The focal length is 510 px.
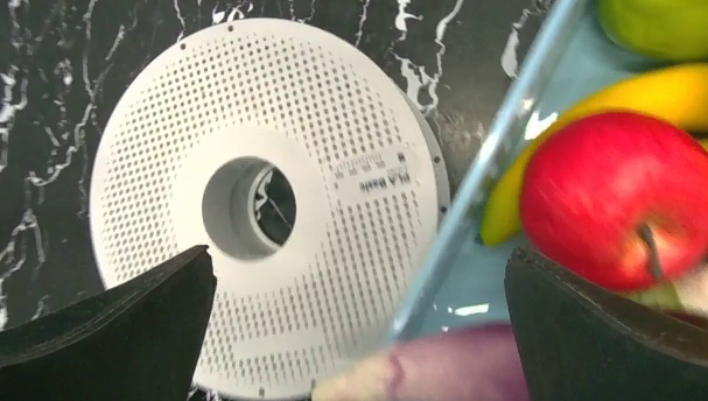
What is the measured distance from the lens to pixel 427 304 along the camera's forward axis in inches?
10.44

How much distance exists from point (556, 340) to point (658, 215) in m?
0.109

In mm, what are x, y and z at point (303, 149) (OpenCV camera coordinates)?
(-25, -26, 255)

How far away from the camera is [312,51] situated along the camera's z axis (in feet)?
0.834

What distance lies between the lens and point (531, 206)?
209mm

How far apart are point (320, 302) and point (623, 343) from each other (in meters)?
0.189

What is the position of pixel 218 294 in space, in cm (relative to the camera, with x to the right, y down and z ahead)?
(-7.2, 5.0, 27.1)

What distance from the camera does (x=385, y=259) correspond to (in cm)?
24.5

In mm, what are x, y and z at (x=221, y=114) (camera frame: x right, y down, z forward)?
(-70, -45, 267)

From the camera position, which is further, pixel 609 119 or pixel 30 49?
pixel 30 49

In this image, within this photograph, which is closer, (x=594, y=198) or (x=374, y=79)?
(x=594, y=198)

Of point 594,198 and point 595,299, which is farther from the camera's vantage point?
point 594,198

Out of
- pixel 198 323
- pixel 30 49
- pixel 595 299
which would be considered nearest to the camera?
pixel 595 299

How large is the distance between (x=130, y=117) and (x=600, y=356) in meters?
0.268

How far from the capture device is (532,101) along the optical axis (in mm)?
244

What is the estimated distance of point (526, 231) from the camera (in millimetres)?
217

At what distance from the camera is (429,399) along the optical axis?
0.655 feet

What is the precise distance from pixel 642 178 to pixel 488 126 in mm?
120

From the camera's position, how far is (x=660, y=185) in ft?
0.600

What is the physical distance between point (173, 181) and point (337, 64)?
0.110 meters

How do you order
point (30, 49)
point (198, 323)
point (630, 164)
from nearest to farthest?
point (198, 323)
point (630, 164)
point (30, 49)

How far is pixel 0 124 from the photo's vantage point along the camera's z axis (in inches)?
15.56
